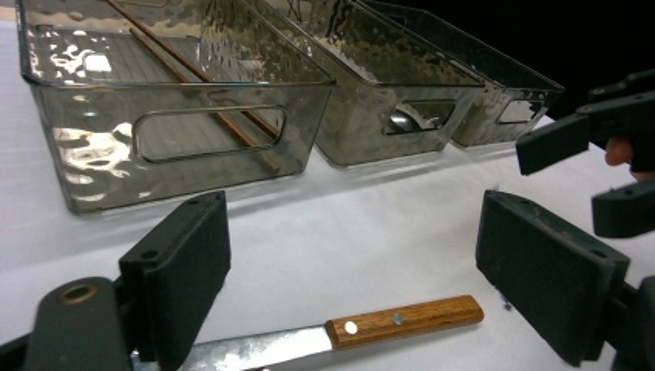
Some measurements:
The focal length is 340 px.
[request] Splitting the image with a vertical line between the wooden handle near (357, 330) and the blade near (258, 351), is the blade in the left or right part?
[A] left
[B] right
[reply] A
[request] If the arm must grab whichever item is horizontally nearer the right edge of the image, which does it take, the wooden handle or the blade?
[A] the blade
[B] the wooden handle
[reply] B
